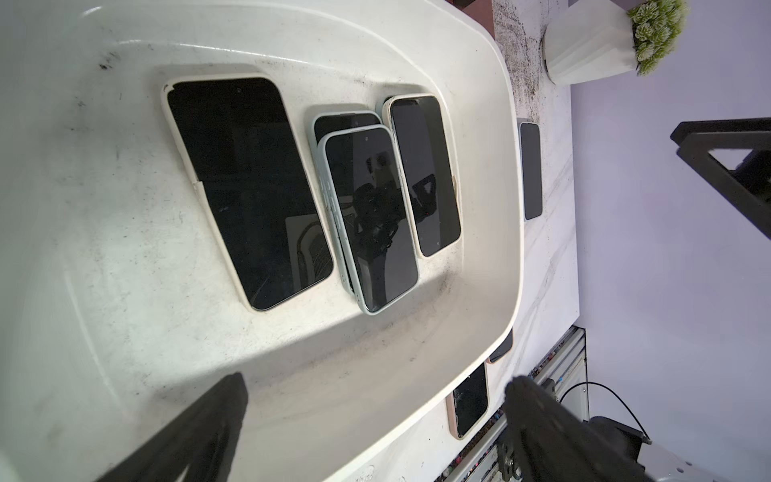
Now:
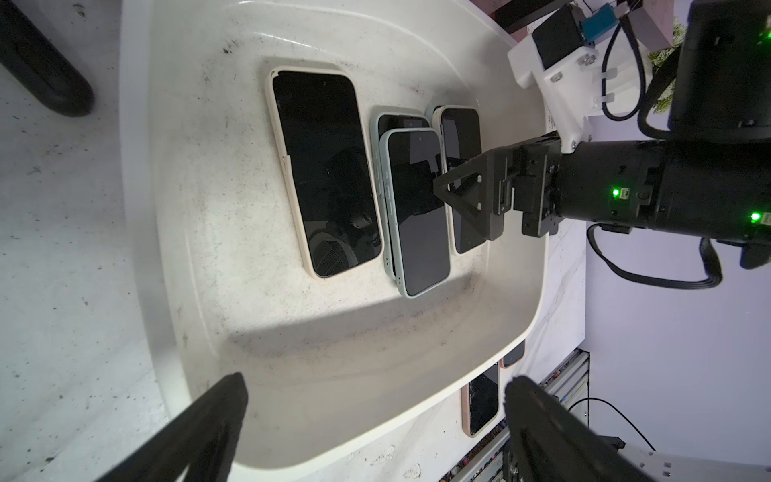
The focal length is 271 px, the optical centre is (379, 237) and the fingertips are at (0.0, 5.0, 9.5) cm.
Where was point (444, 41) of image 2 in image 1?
[380, 23]
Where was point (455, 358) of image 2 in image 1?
[429, 372]
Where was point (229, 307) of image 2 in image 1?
[150, 362]
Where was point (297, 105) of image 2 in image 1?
[204, 120]
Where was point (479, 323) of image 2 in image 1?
[454, 328]
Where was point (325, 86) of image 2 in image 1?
[240, 93]
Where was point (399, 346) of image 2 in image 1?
[364, 367]
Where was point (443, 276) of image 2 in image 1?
[411, 283]
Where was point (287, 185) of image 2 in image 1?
[206, 214]
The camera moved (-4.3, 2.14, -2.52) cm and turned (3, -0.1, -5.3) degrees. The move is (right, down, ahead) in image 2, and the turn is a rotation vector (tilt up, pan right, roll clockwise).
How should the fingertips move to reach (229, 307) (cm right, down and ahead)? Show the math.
Same point in image 1: (150, 362)
Lens distortion: small
Corrected for the turn = (150, 362) rotated by (-3, 0.1, 5.3) degrees = (134, 357)
Parallax in x = 134 - 229 = -95 px
Pixels from centre = 134 - 379 = -245 px
Depth = (focal length * move right - pixels from centre * move ahead) / parallax = (271 * (-4.3) - (-245) * (-2.52)) / (-95) = (-1165.3 - 617.4) / (-95) = -1782.7 / (-95) = 18.8 cm
Right of the camera: about -10.5 cm
Down from the camera: about 4.5 cm
Offset = (right, down, depth) - fingertips = (-10.5, 4.5, 18.8) - (0.0, 5.0, 9.5) = (-10.5, -0.5, 9.3) cm
Between the fingers? no
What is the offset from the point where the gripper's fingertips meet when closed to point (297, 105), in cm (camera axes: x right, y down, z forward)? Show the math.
Same point in image 1: (204, 120)
Lens distortion: small
Corrected for the turn = (204, 120) rotated by (-3, 0.1, 5.3) degrees = (219, 121)
Parallax in x = 219 - 297 = -78 px
Pixels from centre = 219 - 379 = -160 px
Depth = (focal length * move right - pixels from centre * move ahead) / parallax = (271 * (-4.3) - (-160) * (-2.52)) / (-78) = (-1165.3 - 403.2) / (-78) = -1568.5 / (-78) = 20.1 cm
Right of the camera: about -6.1 cm
Down from the camera: about -9.2 cm
Offset = (right, down, depth) - fingertips = (-6.1, -9.2, 20.1) - (0.0, 5.0, 9.5) = (-6.1, -14.2, 10.6) cm
Between the fingers? no
